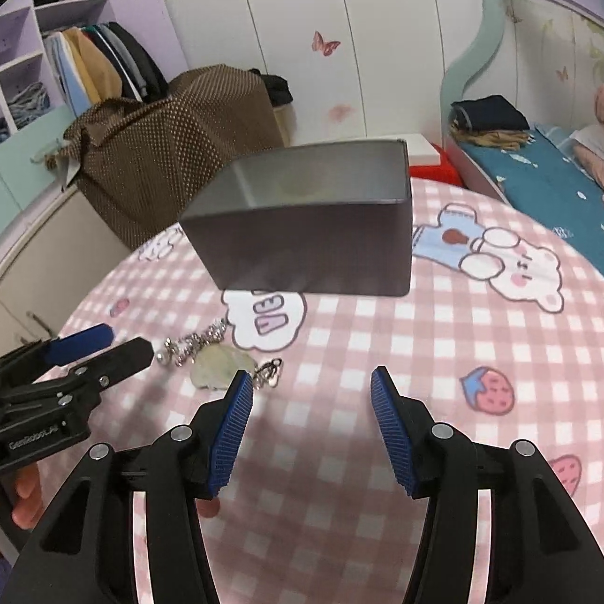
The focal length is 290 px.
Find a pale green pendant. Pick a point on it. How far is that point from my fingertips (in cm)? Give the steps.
Where the fingertips would meet: at (311, 388), depth ≈ 12.9 cm
Pale green pendant: at (215, 365), depth ≈ 16.1 cm
Ahead = object depth - fingertip depth = 16.1 - 12.9 = 3.2 cm
Right of the fingertips ≈ -5.5 cm
Down from the fingertips ≈ -0.3 cm
Distance = √(ahead² + right² + down²) = √(3.2² + (-5.5)² + (-0.3)²) = 6.4 cm
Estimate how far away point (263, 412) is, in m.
0.147
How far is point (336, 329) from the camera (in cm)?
17.1
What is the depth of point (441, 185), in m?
0.245
